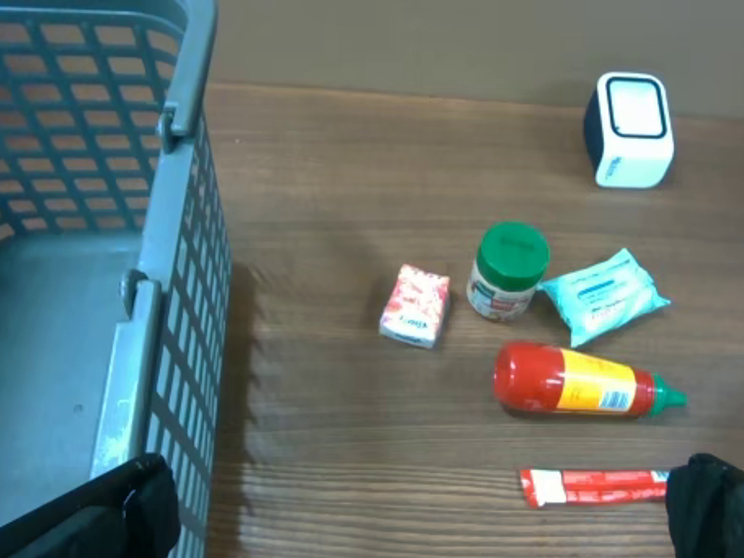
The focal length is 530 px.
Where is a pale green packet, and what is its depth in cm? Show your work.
Pixel: (604, 294)
Endpoints: (591, 267), (619, 326)
Apparent size = sqrt((619 - 591)^2 + (326 - 267)^2) = 65 px
True size: about 6.8 cm
Depth = focal length * true size / apparent size = 530 * 6.8 / 65 = 55.4 cm
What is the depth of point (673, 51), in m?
0.681
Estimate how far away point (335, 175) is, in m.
0.636
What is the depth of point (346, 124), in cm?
68.5
